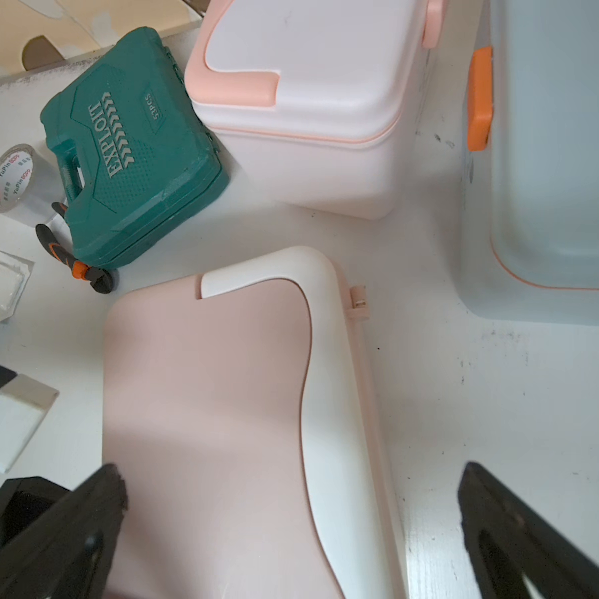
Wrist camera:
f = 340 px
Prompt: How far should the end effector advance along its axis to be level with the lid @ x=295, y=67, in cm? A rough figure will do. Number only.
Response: 19

